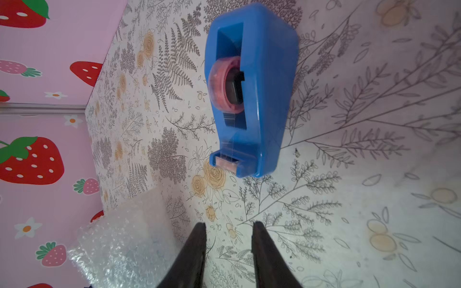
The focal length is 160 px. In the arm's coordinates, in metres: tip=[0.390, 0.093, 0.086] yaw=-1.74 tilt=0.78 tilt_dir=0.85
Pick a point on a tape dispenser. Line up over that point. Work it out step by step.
Tape dispenser: pixel (252, 42)
Going straight down, the gripper lands at: (279, 194)
Error right in the picture ≈ 0.002 m
Error up in the picture ≈ 0.107 m
Picture right, in the arm's axes = (cos(yaw), sin(yaw)) = (cos(-1.74), sin(-1.74)) = (-0.168, -0.986)
Picture up, in the arm's axes = (-sin(yaw), cos(yaw)) = (0.986, -0.168)
Move = error right × picture right + error up × picture up = 0.002 × (-0.168, -0.986) + 0.107 × (0.986, -0.168) = (0.105, -0.020) m
Target = tip + move = (0.390, 0.093) + (0.105, -0.020) = (0.495, 0.073) m
Distance to move = √(0.105² + (-0.020)²) = 0.107 m
Lined up before moving (within 0.02 m)? 0.107 ≥ 0.02, so no
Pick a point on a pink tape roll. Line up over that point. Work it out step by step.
Pink tape roll: pixel (224, 64)
Going straight down, the gripper lands at: (279, 194)
Error right in the picture ≈ -0.017 m
Error up in the picture ≈ 0.098 m
Picture right, in the arm's axes = (cos(yaw), sin(yaw)) = (cos(-1.74), sin(-1.74)) = (-0.168, -0.986)
Picture up, in the arm's axes = (-sin(yaw), cos(yaw)) = (0.986, -0.168)
Move = error right × picture right + error up × picture up = -0.017 × (-0.168, -0.986) + 0.098 × (0.986, -0.168) = (0.099, 0.000) m
Target = tip + move = (0.390, 0.093) + (0.099, 0.000) = (0.489, 0.093) m
Distance to move = √(0.099² + 0.000²) = 0.099 m
Lined up before moving (within 0.02 m)? 0.099 ≥ 0.02, so no
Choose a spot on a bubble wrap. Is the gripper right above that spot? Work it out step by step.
Bubble wrap: pixel (125, 251)
Going straight down, the gripper lands at: (279, 194)
Error right in the picture ≈ -0.153 m
Error up in the picture ≈ -0.082 m
Picture right, in the arm's axes = (cos(yaw), sin(yaw)) = (cos(-1.74), sin(-1.74)) = (-0.168, -0.986)
Picture up, in the arm's axes = (-sin(yaw), cos(yaw)) = (0.986, -0.168)
Move = error right × picture right + error up × picture up = -0.153 × (-0.168, -0.986) + (-0.082) × (0.986, -0.168) = (-0.055, 0.165) m
Target = tip + move = (0.390, 0.093) + (-0.055, 0.165) = (0.335, 0.258) m
Distance to move = √((-0.055)² + 0.165²) = 0.174 m
Lined up (within 0.02 m)? 0.174 ≥ 0.02, so no
